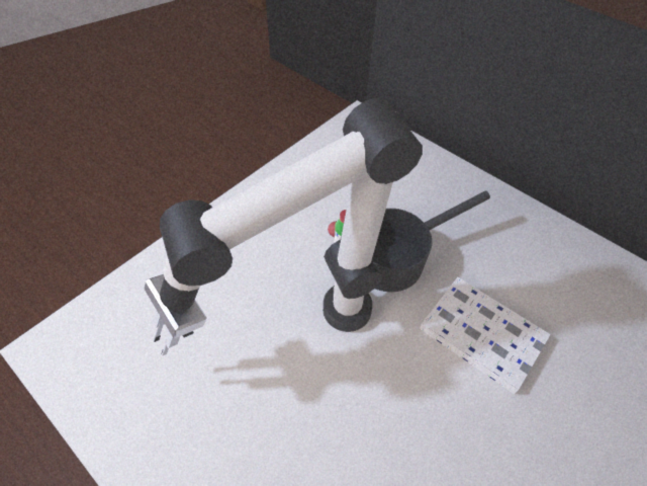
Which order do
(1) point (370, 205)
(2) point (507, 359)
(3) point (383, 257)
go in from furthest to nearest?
(3) point (383, 257)
(2) point (507, 359)
(1) point (370, 205)

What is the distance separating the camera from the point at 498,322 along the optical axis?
98.6cm

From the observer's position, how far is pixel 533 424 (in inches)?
34.96

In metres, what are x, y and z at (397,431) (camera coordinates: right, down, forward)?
(0.138, 0.350, 0.875)

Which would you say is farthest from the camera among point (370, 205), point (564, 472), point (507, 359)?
point (507, 359)

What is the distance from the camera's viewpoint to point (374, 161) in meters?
0.61

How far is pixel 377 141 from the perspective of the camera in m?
0.61

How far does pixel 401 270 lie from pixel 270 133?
6.451ft

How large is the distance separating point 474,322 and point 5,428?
174.9 cm

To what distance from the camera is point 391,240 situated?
1.14 metres

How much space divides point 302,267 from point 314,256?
42mm

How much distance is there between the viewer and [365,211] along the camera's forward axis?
0.72 metres

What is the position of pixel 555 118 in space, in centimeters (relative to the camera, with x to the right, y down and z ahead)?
(55.9, -29.8, 113.5)

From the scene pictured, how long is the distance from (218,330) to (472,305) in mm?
542

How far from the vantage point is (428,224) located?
41.47 inches

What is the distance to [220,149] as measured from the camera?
2.67m

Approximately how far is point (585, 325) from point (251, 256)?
75.5cm

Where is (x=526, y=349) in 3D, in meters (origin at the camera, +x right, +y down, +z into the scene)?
(0.409, 0.215, 0.950)

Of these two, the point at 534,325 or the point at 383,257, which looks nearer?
the point at 534,325

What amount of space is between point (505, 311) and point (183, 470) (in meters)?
0.70

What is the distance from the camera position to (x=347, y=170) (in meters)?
0.63

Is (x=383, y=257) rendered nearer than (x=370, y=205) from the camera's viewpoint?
No

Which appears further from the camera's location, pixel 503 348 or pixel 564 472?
pixel 503 348
